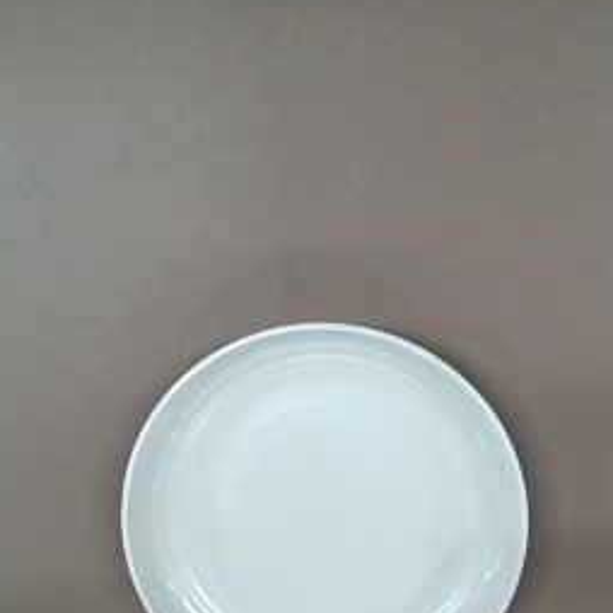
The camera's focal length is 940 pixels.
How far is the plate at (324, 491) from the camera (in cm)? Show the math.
Physical span ≈ 19.9 cm
Edges: (121, 518), (527, 518)
Span in the image = 527 - 121 = 406 px
Depth = focal length × physical span / span in the image = 940 × 19.9 / 406 = 46.1 cm
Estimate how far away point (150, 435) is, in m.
0.450
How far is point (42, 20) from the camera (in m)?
0.440
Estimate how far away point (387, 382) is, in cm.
46.4
